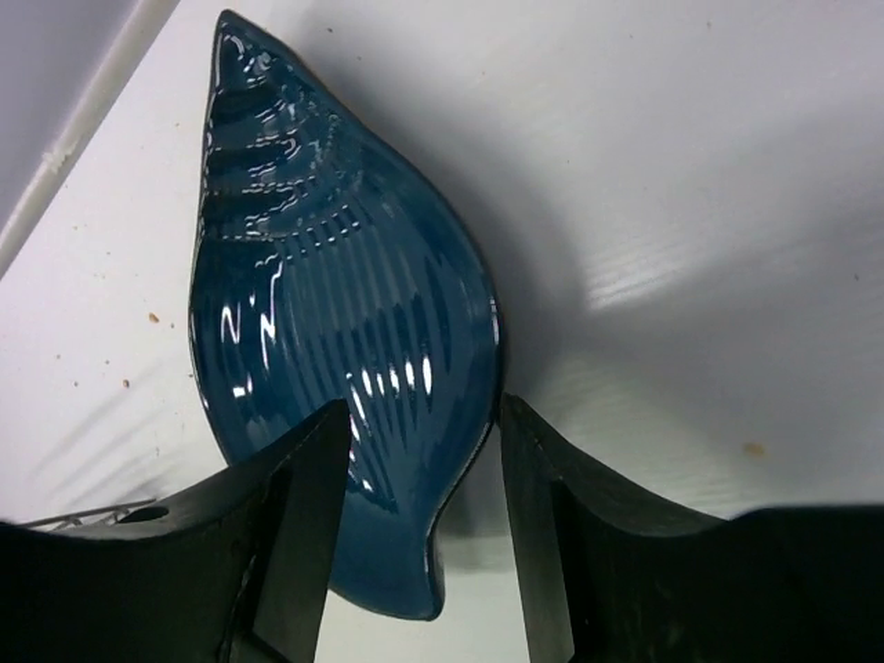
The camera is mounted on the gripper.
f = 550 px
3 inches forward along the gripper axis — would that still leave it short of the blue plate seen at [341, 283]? no
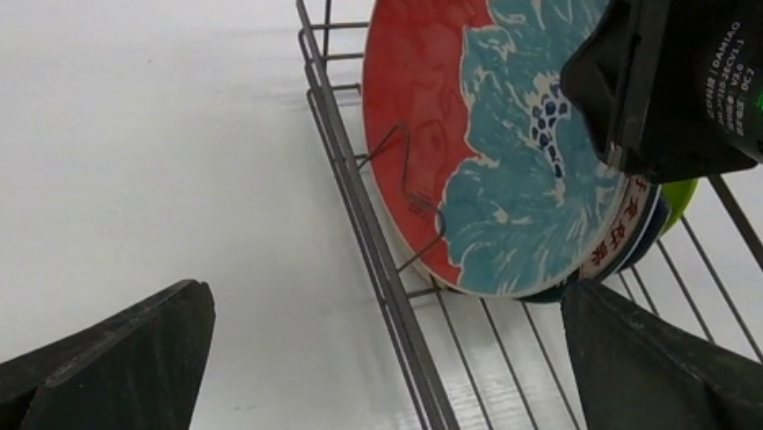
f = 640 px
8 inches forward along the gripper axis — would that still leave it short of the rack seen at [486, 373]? no
